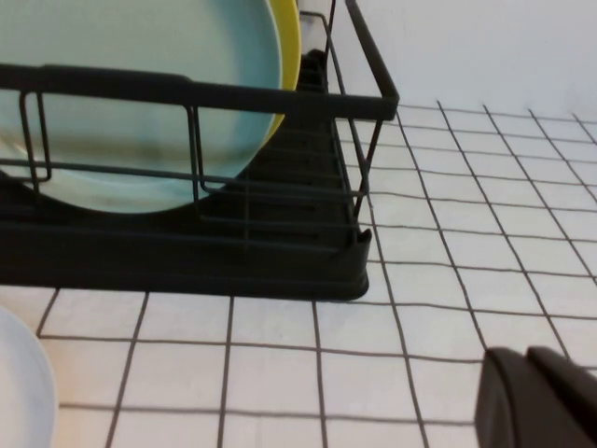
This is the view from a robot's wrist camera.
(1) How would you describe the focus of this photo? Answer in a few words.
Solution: Slightly soft and blurry
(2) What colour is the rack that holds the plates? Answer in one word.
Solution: Black
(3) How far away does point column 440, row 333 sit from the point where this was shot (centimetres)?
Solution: About 35 centimetres from the camera.
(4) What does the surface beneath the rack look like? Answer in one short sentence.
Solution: It is a white surface with a grid of dark lines, like tiles.
